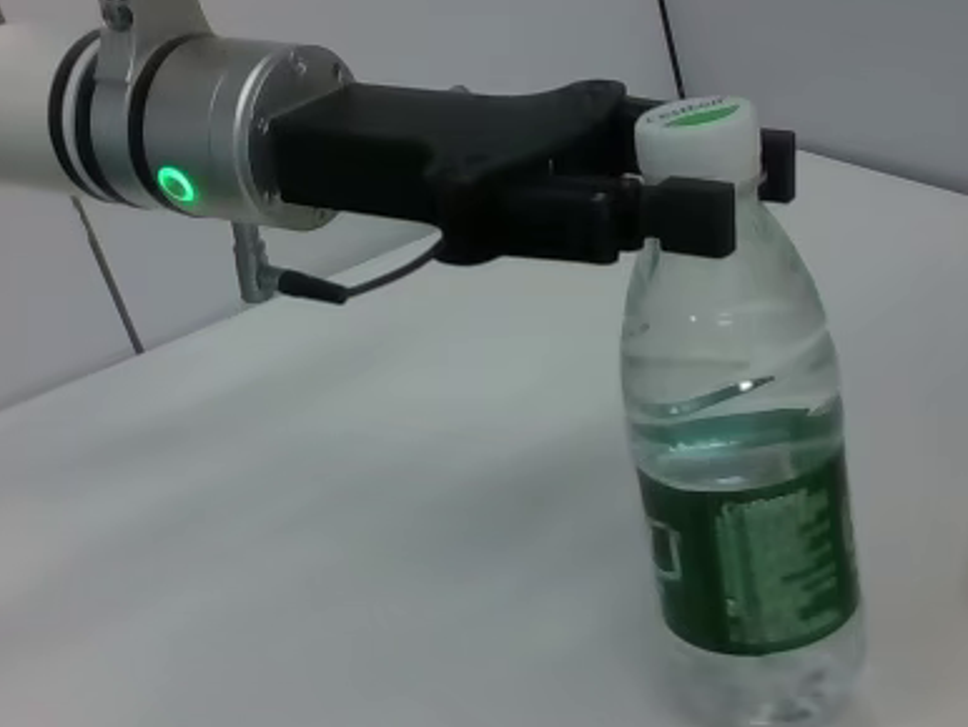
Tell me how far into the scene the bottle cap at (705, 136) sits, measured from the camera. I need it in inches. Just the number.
14.7
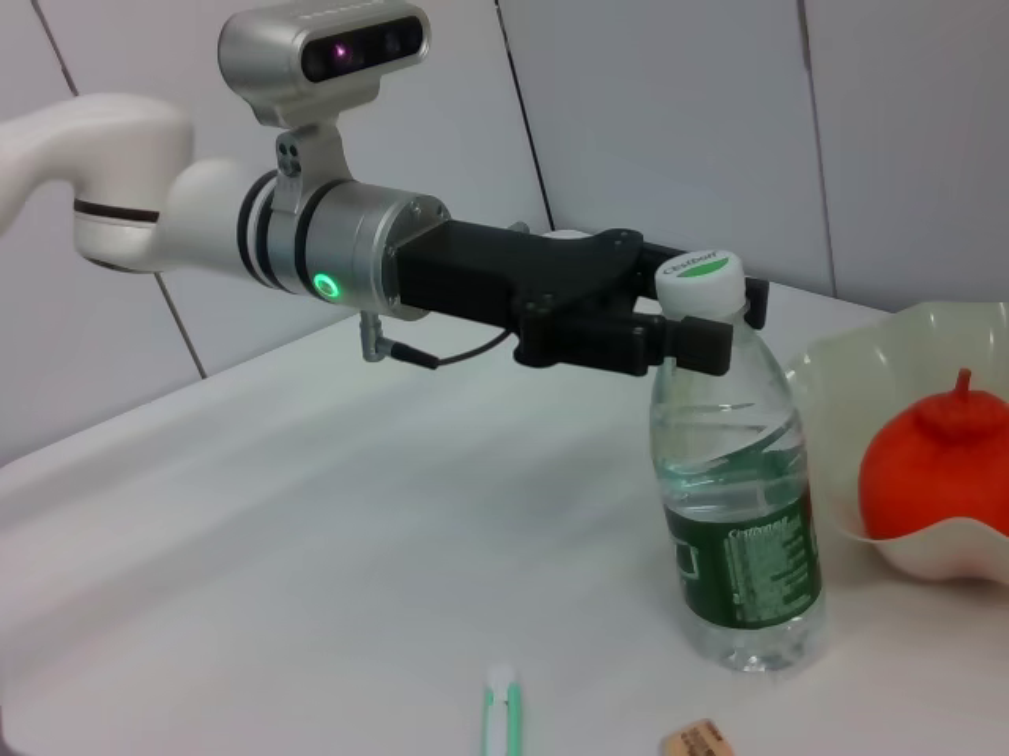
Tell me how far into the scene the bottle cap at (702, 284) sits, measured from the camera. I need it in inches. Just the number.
13.2
